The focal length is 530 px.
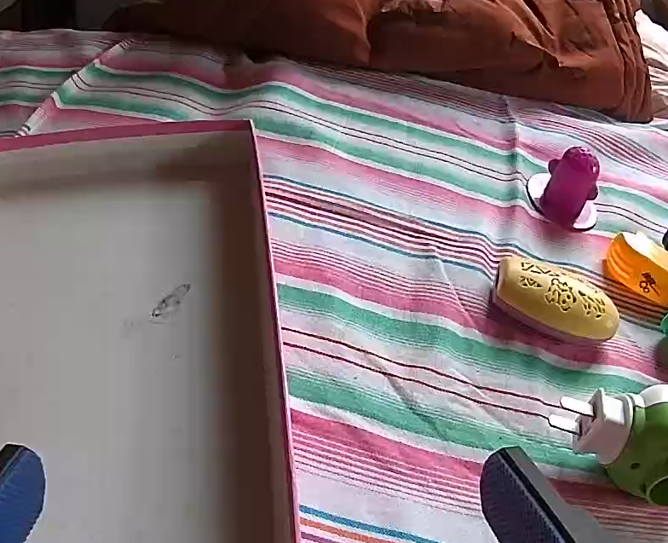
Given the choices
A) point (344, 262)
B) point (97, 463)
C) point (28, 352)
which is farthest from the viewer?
point (344, 262)

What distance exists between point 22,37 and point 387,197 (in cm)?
43.5

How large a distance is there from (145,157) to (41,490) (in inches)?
9.03

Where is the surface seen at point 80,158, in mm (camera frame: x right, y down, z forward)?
(-148, -69, 280)

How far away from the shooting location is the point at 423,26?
15.74 inches

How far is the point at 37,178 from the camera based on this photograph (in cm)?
27.7

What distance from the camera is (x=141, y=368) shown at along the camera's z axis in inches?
8.05

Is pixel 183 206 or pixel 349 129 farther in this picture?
pixel 349 129

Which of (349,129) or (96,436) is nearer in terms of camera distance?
(96,436)

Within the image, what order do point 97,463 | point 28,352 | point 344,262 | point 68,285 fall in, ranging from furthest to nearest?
1. point 344,262
2. point 68,285
3. point 28,352
4. point 97,463

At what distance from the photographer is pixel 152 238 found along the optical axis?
0.256 meters

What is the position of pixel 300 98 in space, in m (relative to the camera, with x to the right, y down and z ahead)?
(-0.022, -0.126, 0.368)

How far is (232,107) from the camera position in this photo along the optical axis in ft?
1.183

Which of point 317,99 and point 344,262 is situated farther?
point 317,99

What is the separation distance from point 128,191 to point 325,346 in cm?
14.6

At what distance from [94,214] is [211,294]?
0.091 m

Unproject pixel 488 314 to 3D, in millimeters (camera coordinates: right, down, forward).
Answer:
(79, 21, 259)

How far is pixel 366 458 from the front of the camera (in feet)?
0.644

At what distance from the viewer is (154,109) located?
349 millimetres

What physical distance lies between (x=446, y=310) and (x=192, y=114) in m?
0.226

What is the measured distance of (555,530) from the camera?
0.260 feet

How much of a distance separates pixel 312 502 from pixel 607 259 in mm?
239

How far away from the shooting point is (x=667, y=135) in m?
0.432
